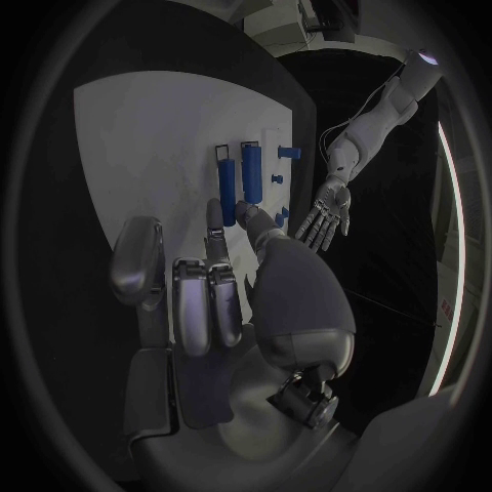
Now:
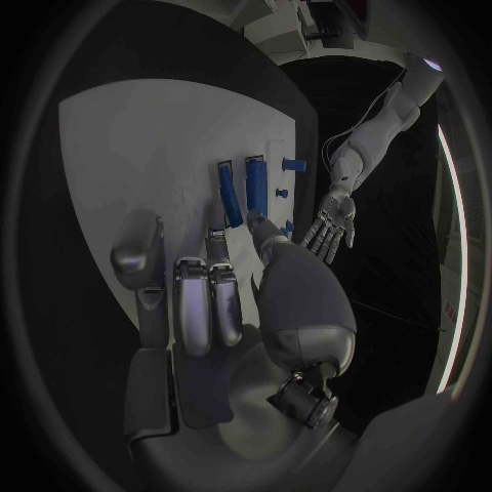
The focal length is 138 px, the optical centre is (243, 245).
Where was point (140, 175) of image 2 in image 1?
[146, 156]
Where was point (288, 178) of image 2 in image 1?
[284, 165]
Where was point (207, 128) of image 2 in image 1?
[206, 116]
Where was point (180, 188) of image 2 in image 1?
[181, 168]
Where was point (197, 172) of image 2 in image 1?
[196, 155]
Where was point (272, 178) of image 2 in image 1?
[267, 164]
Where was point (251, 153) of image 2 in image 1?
[247, 139]
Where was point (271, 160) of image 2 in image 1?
[266, 147]
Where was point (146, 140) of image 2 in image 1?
[151, 125]
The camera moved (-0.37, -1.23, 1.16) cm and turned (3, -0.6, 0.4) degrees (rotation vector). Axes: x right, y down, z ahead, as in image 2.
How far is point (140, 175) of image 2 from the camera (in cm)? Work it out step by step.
In image 1: (146, 156)
Lens distortion: too large to triangulate
Depth by eye ≈ 7.9 cm
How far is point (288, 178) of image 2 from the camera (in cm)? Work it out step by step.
In image 1: (284, 165)
Lens distortion: too large to triangulate
Depth by eye ≈ 27.9 cm
